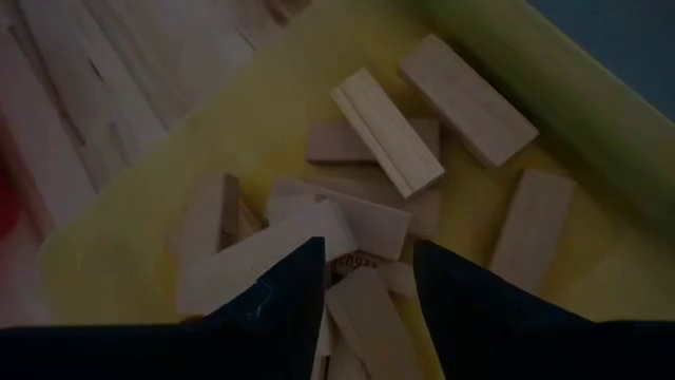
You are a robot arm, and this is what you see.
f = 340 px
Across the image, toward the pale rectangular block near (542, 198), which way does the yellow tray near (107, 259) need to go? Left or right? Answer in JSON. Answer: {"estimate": "right"}
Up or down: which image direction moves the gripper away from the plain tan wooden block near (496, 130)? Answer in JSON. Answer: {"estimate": "down"}
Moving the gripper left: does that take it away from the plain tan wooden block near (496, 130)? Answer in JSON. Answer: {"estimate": true}
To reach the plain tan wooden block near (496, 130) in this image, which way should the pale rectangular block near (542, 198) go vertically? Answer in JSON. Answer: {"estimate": "up"}
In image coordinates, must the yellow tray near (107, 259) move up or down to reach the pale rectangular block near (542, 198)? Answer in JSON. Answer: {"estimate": "up"}
